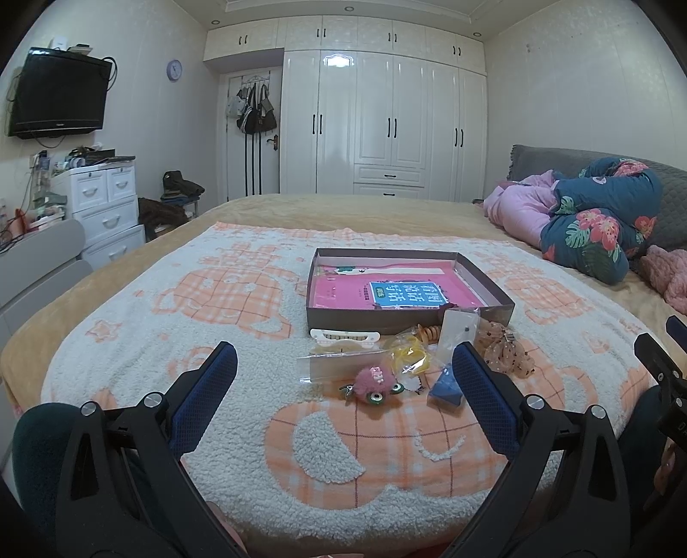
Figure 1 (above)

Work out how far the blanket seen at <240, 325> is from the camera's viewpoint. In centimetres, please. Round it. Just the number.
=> 33
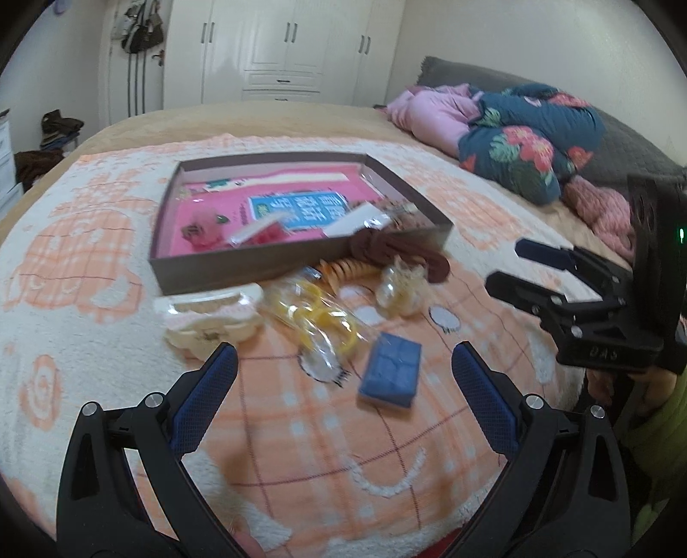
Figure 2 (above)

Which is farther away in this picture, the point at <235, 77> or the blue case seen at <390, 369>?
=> point at <235, 77>
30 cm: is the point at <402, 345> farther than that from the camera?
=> Nope
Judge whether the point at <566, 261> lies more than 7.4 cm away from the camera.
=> Yep
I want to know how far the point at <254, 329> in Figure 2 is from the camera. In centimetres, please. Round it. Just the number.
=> 17
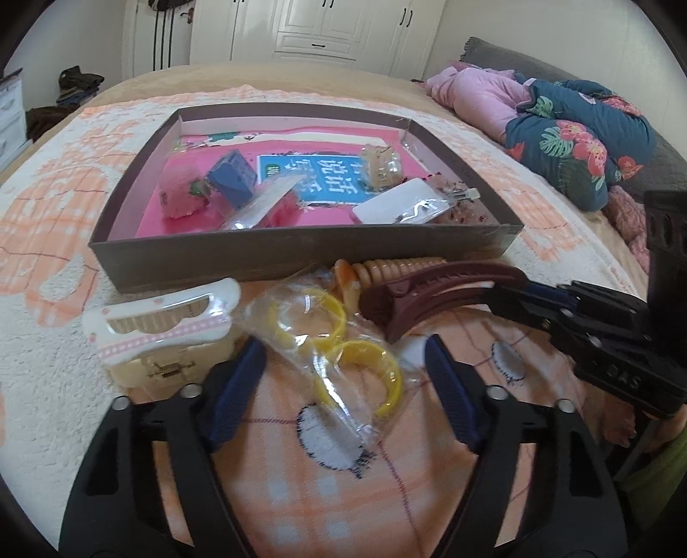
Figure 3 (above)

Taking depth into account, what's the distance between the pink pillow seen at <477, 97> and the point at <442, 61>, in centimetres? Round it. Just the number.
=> 211
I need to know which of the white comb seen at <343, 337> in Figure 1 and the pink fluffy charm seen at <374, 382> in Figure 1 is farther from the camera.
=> white comb
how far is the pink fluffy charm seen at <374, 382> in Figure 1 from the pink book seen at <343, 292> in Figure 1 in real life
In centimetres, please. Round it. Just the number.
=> 23
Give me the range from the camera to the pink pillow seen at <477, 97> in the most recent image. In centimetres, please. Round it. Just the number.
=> 64
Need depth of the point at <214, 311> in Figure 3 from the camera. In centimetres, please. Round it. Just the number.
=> 9
